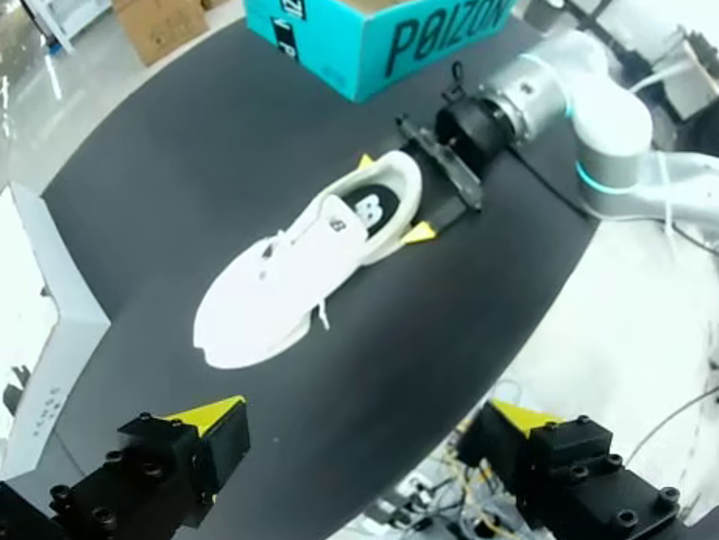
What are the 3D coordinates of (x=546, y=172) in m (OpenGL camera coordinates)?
(0.290, 0.154, -0.438)

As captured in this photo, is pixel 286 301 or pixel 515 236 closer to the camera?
pixel 286 301

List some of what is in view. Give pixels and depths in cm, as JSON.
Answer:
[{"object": "shoe", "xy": [297, 278], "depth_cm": 28.5}]

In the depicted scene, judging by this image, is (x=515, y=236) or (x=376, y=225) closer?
(x=376, y=225)

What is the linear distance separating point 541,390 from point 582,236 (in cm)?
97.8

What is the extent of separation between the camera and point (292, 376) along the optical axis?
35.4 cm

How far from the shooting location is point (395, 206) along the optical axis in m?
0.365

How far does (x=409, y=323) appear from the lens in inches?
14.82

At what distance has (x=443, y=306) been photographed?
38.4cm

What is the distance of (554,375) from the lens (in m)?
1.148

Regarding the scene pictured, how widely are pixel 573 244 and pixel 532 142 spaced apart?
172mm

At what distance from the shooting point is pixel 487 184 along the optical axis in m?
0.421

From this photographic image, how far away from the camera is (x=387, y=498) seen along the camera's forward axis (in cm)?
88.0

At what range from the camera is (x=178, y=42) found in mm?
1289

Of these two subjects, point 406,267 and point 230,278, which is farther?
point 406,267

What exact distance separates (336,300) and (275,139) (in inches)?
8.95

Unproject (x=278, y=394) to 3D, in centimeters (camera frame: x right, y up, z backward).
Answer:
(-9.3, -14.0, -34.8)

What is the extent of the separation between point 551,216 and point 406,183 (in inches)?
10.41
